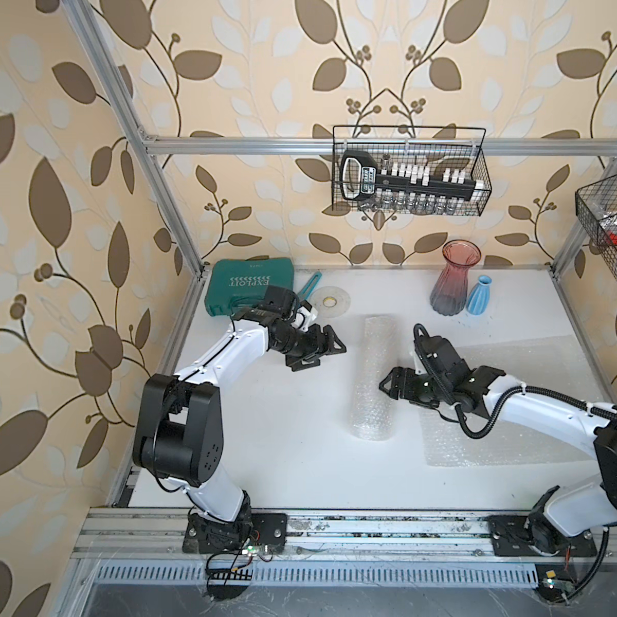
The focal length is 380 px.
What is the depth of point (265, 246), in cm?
119.6
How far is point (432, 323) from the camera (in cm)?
109.5
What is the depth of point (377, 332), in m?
0.969
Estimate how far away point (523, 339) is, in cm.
106.5
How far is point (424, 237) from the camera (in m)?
1.173
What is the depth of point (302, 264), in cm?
126.5
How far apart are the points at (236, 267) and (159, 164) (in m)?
0.343
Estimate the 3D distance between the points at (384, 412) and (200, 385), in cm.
46.8
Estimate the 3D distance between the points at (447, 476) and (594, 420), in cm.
44.6
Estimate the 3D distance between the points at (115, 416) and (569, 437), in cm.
91.5
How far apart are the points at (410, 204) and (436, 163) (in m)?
0.155
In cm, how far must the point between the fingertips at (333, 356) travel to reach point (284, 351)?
14.7
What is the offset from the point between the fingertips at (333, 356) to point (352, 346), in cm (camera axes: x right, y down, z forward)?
4.5, -0.6, 15.2
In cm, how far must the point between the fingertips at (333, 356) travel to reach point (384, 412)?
17.1
